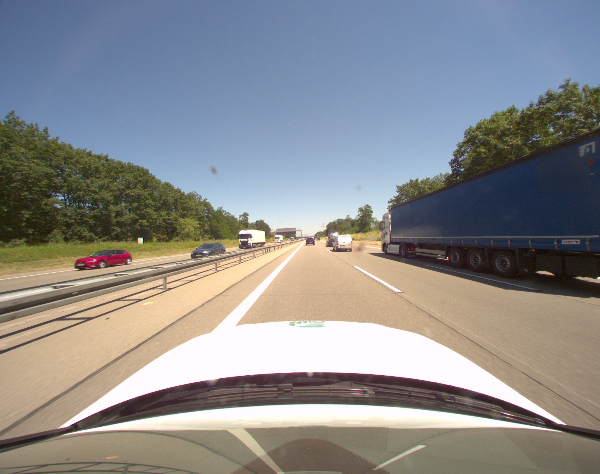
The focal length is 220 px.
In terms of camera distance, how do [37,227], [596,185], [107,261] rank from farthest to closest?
1. [37,227]
2. [107,261]
3. [596,185]

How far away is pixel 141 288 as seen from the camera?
24.3 ft

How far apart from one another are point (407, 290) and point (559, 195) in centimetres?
493

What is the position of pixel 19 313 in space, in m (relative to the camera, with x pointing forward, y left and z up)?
(3.19, 4.05, -1.09)

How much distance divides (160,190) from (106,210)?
62.3ft

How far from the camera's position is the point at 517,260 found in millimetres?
7543

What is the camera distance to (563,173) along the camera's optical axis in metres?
6.10

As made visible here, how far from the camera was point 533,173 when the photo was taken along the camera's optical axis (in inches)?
273

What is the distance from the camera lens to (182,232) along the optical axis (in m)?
63.1

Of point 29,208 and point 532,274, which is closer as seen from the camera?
point 532,274

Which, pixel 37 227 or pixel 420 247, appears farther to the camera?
pixel 37 227

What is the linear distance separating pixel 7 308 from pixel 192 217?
7739 centimetres

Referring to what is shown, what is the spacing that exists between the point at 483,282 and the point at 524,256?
1.66 m

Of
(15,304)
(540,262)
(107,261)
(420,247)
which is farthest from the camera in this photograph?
(107,261)

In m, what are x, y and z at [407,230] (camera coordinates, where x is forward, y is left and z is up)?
(15.62, -7.20, 0.32)

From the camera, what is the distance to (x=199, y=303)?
5374 mm

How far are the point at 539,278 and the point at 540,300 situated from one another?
253 cm

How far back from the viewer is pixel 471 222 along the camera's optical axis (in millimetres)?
9568

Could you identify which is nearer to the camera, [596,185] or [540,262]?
[596,185]

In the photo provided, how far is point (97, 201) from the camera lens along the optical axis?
4256 cm

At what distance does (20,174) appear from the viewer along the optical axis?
28755 millimetres

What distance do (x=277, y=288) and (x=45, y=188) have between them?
48.5 metres

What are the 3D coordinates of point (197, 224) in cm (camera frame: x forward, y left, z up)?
(6755, 3219, 337)
